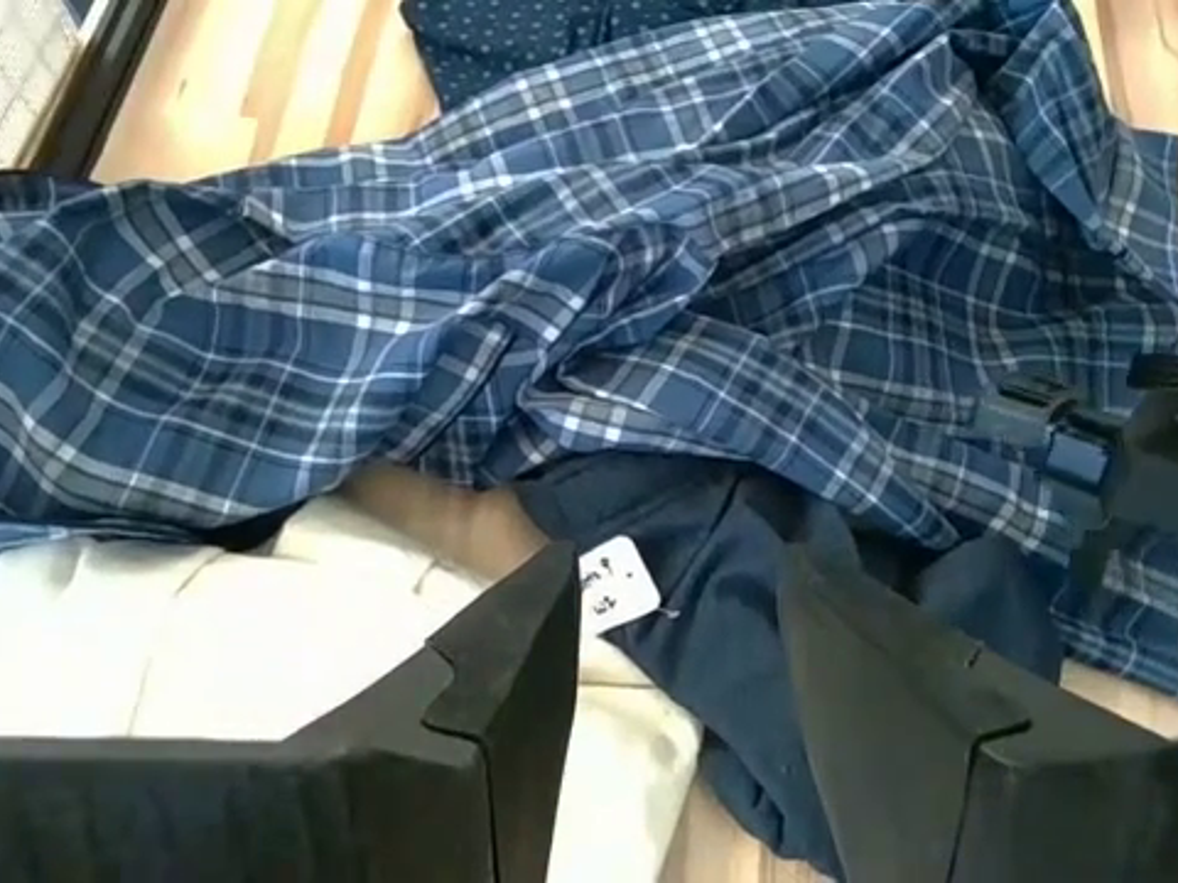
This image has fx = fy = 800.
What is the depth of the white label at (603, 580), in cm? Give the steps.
Real span ≈ 3.4 cm
Opposite edges: (590, 553), (624, 621)
Span in the image = sqrt((624 - 590)^2 + (621 - 553)^2) = 76 px
Distance = focal length * real span / span in the image = 800 * 3.4 / 76 = 35.8 cm
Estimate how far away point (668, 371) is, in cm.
35.5
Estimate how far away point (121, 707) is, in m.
0.281
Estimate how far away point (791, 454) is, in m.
0.349
